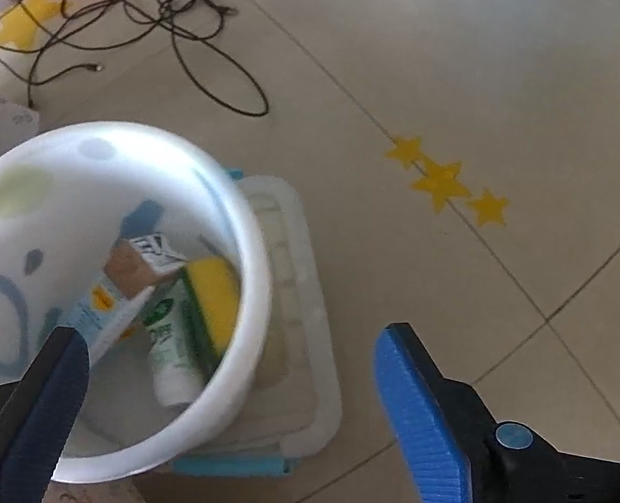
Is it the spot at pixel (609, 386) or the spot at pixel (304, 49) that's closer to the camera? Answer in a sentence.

I'd say the spot at pixel (609, 386).

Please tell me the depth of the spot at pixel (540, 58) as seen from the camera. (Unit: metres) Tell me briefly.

About 0.514 m.

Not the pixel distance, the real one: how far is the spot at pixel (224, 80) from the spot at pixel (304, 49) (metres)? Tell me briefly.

~0.106 m

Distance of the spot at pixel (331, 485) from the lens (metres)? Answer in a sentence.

It's 0.400 m away.

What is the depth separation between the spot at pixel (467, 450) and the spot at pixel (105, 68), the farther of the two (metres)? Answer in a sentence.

My estimate is 0.494 m.

